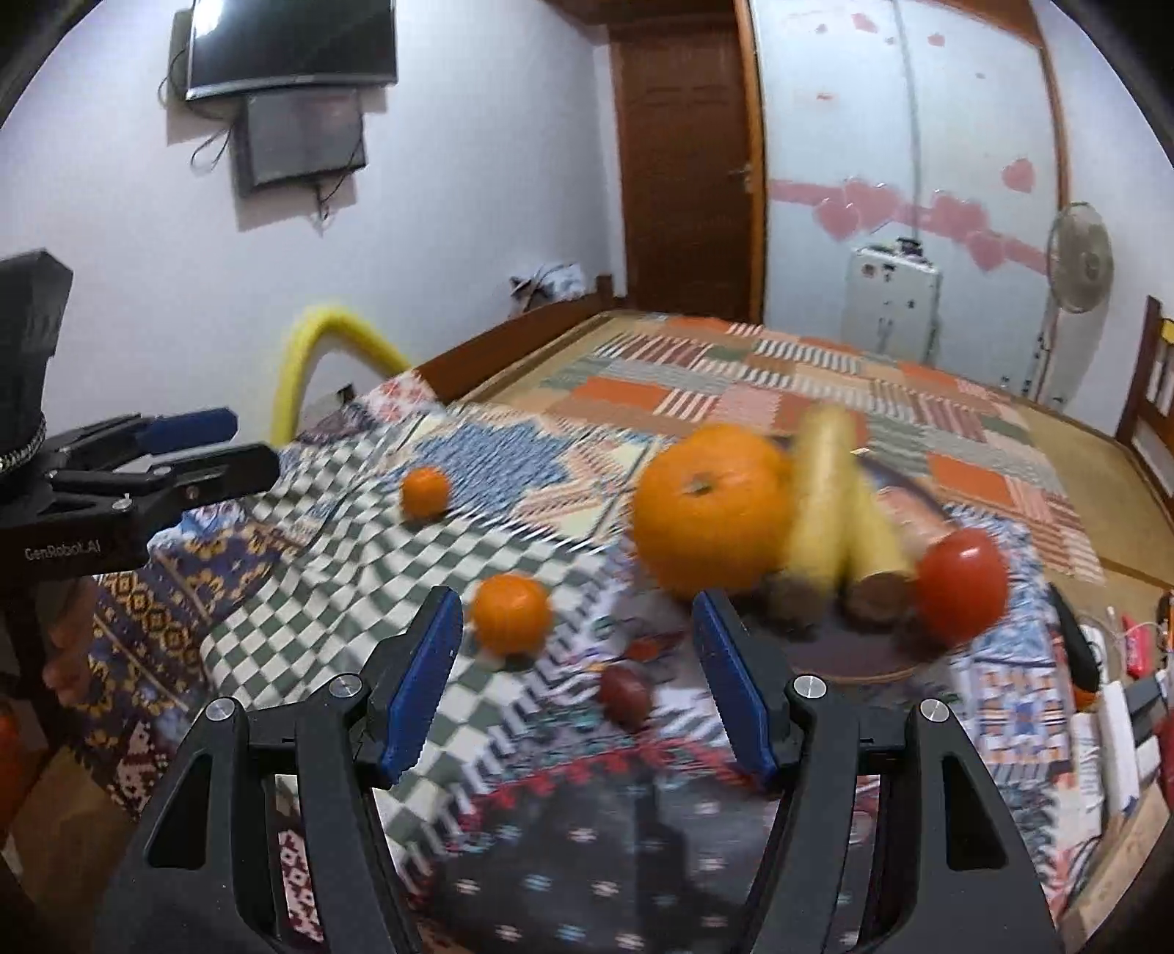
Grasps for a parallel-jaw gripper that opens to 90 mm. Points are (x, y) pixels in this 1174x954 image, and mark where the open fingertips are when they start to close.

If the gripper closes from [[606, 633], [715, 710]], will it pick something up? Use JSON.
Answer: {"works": false, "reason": "misses"}

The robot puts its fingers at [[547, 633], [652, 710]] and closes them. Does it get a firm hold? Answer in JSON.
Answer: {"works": false, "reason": "blocked"}

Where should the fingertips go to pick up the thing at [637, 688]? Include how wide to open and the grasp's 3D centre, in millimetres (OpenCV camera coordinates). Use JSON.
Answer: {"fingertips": [[583, 729], [660, 674]], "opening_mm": 40, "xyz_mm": [20, 86, 167]}

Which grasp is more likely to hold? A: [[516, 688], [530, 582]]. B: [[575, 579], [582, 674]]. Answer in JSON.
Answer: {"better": "A", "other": "slips"}

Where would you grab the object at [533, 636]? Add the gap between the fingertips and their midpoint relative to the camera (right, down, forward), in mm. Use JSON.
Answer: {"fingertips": [[455, 645], [575, 614]], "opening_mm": 57, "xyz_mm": [-26, 65, 198]}

